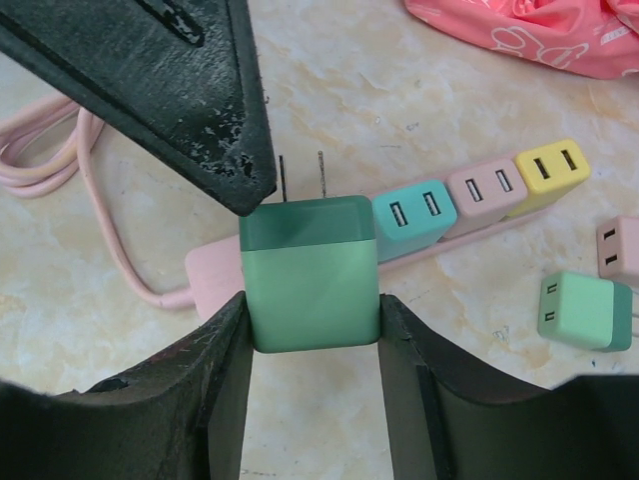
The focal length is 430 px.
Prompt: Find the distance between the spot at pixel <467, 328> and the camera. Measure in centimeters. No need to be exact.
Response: Approx. 27 centimeters.

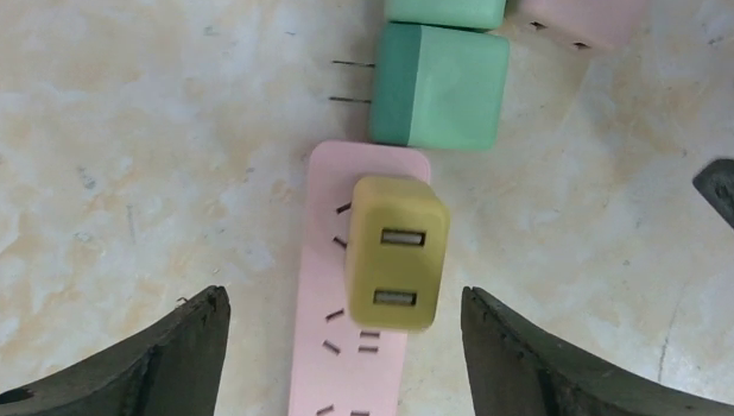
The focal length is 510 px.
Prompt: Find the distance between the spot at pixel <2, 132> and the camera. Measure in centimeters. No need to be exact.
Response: Approx. 20 centimeters.

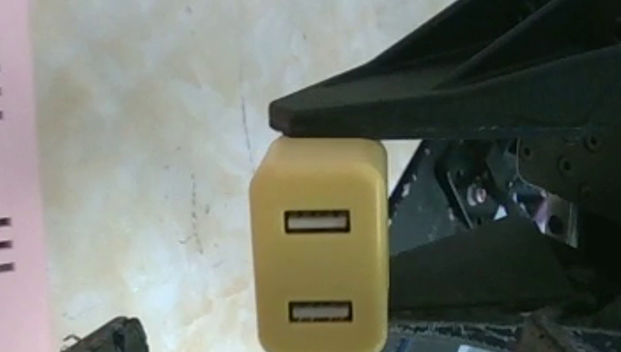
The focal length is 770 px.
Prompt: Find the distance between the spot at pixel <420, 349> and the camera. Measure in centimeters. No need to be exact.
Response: Approx. 44 centimeters.

